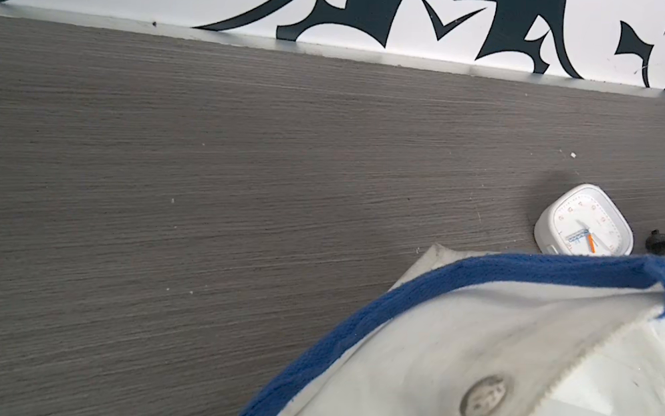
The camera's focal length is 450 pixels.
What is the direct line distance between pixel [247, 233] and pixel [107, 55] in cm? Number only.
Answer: 19.2
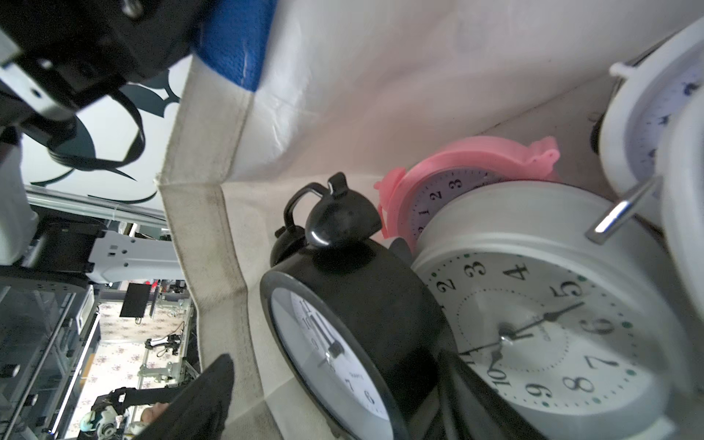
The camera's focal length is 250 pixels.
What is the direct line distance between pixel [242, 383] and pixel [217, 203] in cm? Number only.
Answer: 10.3
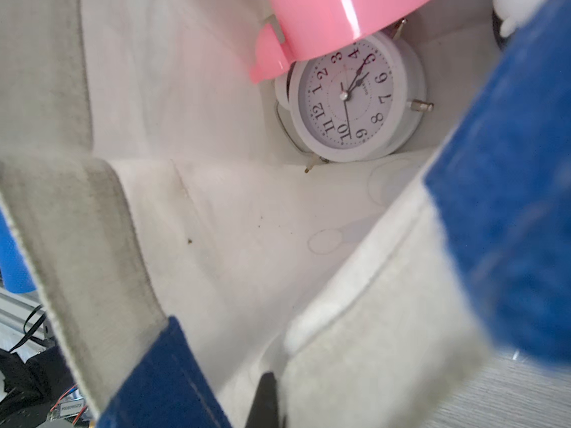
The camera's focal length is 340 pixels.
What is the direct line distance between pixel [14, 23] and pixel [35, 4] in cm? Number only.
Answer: 0.9
